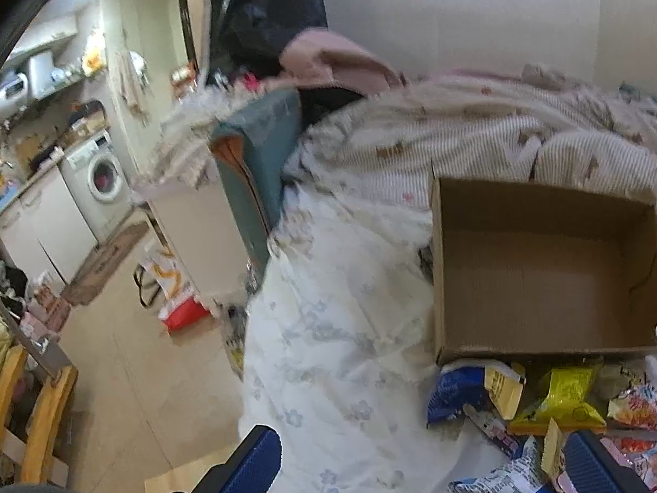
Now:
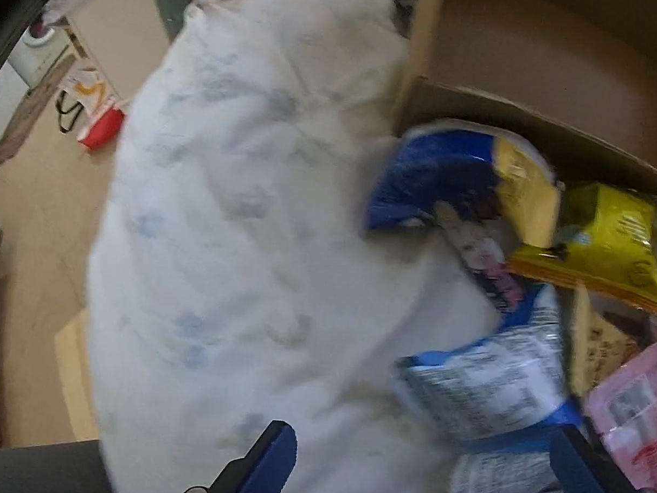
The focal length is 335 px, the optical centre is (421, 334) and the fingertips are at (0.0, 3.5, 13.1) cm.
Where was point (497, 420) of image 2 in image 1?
out of view
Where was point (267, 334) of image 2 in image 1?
[377, 482]
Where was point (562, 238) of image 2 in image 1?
[534, 408]
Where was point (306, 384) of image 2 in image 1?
out of view
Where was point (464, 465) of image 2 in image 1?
out of view
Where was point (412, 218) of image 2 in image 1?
[452, 414]
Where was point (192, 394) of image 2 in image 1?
out of view
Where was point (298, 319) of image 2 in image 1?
[395, 473]
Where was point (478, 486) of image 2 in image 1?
out of view
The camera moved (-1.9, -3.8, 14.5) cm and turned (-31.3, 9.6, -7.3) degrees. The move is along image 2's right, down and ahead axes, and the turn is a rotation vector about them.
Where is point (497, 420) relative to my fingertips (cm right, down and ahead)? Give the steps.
Same point in image 1: out of view, so can't triangulate
Depth by eye ~ 12.9 cm
Right of the camera ~ 3.0 cm
Down from the camera ~ 3.5 cm
From the fingertips = (right, down, depth) - fingertips = (3.0, 3.5, 12.9) - (0.0, 3.5, 13.1) = (3.0, 0.0, -0.2) cm
Between the fingers? maybe
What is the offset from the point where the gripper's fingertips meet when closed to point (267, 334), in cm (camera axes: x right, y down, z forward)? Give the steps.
Same point in image 1: (377, 482)
Lens distortion: too large to triangulate
Depth by eye ~ 15.7 cm
Right of the camera ~ -7.8 cm
Down from the camera ~ 0.0 cm
From the fingertips = (right, down, depth) - fingertips = (-7.8, 0.0, 15.7) - (0.0, 3.5, 13.1) = (-7.8, -3.5, 2.6) cm
Between the fingers? no
